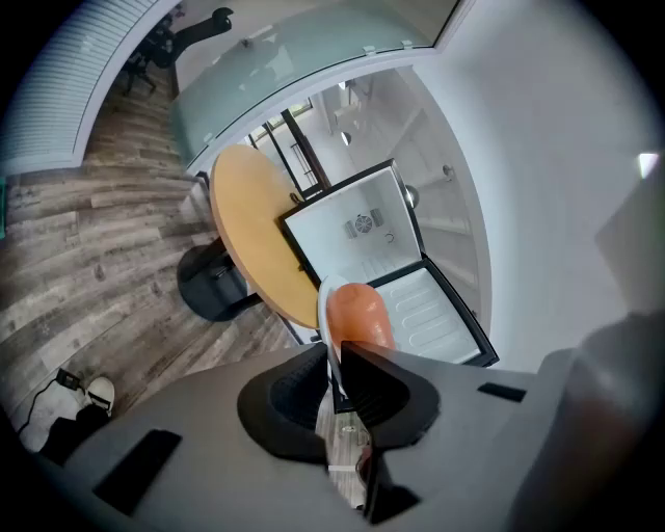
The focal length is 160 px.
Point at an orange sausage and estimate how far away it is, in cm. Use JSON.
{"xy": [356, 311], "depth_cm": 10.8}
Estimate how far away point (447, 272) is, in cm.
336.8
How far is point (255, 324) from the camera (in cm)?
112.3
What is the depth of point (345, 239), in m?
0.791
